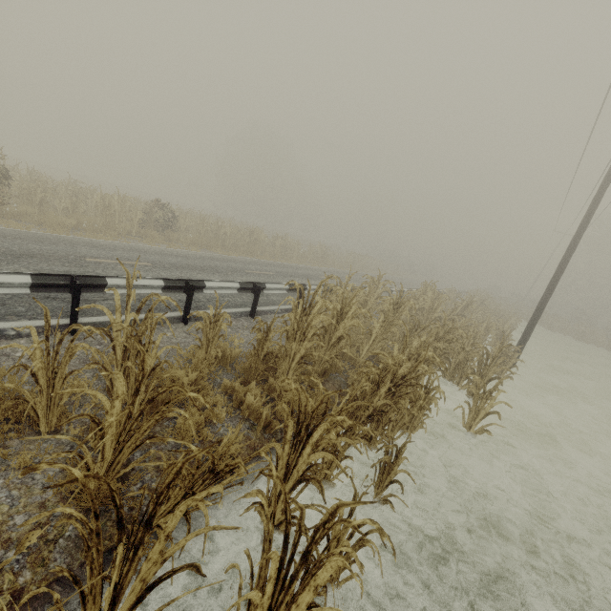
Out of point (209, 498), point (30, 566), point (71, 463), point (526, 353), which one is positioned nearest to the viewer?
point (30, 566)

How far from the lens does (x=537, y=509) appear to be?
501cm

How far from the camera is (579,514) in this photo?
17.1ft

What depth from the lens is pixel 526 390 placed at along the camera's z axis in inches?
438

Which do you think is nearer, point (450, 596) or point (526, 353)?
point (450, 596)

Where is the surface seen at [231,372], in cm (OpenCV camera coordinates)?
(-117, 106, 482)

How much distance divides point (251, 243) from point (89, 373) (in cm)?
1766

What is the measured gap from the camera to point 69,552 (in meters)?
2.34

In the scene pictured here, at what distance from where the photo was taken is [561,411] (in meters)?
10.0

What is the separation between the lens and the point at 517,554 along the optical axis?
4027 millimetres

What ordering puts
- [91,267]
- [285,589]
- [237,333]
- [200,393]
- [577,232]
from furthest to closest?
[577,232] → [91,267] → [237,333] → [200,393] → [285,589]

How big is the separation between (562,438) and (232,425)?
884 centimetres

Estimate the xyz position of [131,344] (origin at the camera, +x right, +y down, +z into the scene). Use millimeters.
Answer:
(-1859, 413, 3260)

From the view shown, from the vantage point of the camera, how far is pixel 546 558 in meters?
4.11

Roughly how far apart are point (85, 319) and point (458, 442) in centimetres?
746

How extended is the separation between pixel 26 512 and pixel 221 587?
1.72m

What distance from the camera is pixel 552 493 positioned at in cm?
557

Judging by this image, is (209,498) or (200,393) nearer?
(209,498)

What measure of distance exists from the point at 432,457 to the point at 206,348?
441cm

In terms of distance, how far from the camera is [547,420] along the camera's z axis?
29.2 feet

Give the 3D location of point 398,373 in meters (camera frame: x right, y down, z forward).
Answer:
(1.42, 1.04, 4.67)

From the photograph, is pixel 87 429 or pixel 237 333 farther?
pixel 237 333
